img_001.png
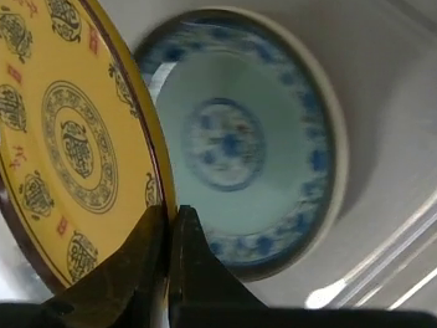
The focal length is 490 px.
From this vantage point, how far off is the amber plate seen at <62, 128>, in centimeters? 19 cm
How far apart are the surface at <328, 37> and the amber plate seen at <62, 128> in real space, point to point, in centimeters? 14 cm
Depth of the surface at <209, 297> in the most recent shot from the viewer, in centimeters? 8 cm
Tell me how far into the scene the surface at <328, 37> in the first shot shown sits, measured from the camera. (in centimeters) 25 cm
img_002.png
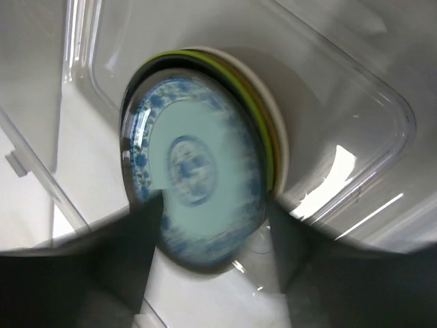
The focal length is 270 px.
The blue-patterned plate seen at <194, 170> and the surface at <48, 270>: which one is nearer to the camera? The surface at <48, 270>
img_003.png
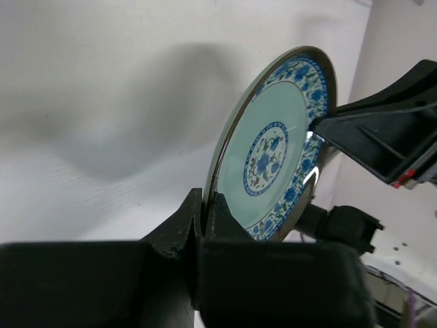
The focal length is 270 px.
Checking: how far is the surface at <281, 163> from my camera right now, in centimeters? 21 cm
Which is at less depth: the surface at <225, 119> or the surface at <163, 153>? The surface at <163, 153>
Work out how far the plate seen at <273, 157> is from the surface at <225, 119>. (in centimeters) 11 cm
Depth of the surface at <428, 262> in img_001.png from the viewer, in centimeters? 24 cm
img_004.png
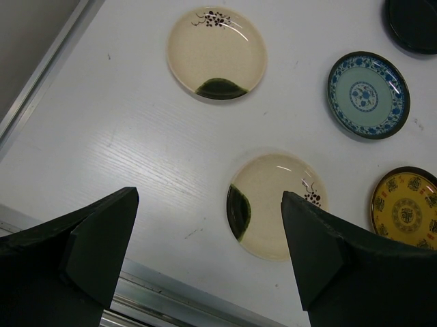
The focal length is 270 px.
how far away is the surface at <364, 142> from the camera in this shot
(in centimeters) 43 cm
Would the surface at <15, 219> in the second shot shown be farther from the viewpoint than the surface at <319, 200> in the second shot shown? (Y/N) Y
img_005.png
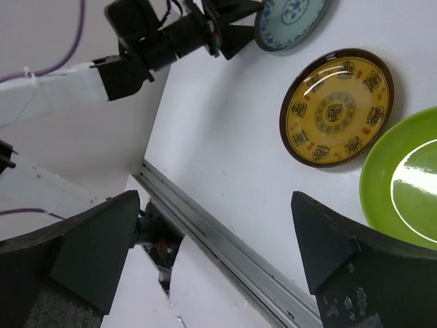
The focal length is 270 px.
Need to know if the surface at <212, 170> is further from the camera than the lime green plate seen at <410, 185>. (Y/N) Y
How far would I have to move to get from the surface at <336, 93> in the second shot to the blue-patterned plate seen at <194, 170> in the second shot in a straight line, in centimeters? 11 cm
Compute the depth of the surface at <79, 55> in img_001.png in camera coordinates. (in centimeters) 17 cm
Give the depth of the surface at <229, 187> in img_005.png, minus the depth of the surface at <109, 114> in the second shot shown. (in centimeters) 15 cm
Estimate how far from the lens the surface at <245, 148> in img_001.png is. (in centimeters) 27 cm
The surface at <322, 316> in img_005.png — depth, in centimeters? 10 cm
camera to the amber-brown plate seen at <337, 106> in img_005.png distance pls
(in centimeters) 33 cm
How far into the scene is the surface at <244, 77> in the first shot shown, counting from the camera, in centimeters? 25 cm
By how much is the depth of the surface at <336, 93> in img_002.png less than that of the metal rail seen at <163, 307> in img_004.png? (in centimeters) 18 cm
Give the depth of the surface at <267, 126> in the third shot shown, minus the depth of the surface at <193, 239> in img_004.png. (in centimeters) -19 cm
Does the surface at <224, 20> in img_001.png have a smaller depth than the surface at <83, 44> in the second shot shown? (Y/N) Y
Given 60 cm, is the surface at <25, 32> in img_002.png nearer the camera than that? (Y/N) Y
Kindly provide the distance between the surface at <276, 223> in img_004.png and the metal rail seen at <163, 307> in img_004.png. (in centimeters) 19 cm
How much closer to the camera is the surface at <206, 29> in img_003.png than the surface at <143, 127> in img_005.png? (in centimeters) 61 cm
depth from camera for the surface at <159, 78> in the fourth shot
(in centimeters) 39 cm
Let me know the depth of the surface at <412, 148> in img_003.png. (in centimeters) 22 cm
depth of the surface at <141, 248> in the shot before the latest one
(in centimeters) 35 cm
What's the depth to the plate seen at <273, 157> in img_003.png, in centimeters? 20 cm
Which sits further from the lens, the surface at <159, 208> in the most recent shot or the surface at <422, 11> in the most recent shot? The surface at <159, 208> in the most recent shot
